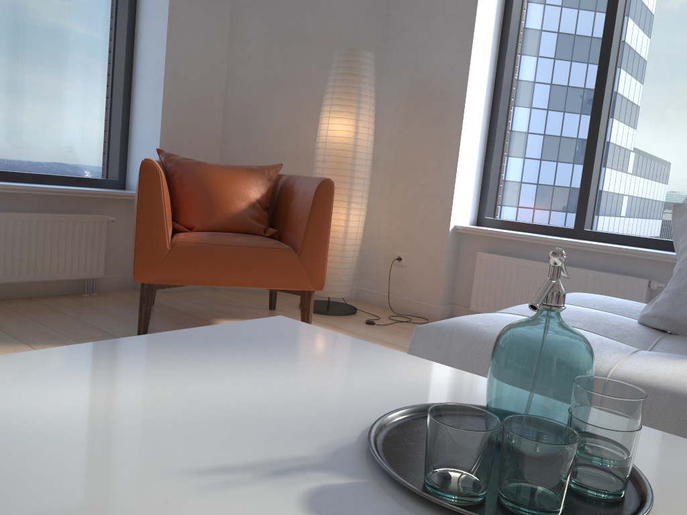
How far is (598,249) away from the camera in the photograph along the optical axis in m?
3.13

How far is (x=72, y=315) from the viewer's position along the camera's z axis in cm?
292

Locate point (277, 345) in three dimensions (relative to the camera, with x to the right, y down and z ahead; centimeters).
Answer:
(-13, 17, 114)

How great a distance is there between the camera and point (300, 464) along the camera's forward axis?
0.67m

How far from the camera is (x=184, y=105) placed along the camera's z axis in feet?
11.8

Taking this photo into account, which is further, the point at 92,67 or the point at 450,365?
the point at 92,67

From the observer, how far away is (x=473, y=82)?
356cm

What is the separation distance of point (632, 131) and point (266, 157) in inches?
86.9

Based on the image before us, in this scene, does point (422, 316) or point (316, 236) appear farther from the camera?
point (422, 316)

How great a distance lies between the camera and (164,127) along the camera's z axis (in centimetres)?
353

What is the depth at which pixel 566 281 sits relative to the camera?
3209 mm

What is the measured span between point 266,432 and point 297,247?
6.83 ft

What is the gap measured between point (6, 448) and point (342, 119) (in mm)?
2964

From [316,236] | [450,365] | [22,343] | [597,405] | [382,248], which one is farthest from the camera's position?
[382,248]

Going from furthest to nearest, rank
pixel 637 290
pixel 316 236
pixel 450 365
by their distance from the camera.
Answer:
pixel 637 290
pixel 316 236
pixel 450 365

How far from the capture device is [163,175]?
2606mm

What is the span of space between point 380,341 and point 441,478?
7.97 feet

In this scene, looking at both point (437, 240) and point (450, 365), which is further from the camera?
point (437, 240)

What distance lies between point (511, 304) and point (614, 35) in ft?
5.28

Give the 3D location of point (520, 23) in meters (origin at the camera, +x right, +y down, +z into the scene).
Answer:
(1.12, -1.48, 3.77)

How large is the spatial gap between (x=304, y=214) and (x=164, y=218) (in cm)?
64

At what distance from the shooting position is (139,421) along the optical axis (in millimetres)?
738

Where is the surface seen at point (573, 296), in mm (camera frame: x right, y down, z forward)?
(892, 149, 2302)
